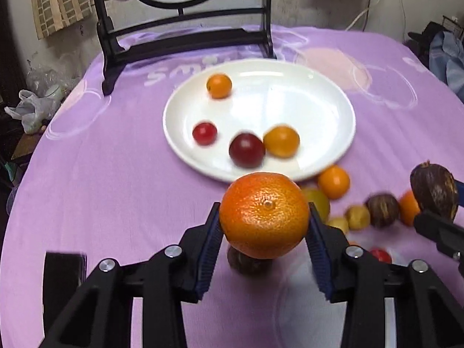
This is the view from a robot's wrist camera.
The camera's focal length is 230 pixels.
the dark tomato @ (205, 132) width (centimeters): 3.0
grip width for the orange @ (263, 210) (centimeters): 4.2
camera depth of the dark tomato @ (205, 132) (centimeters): 26.2
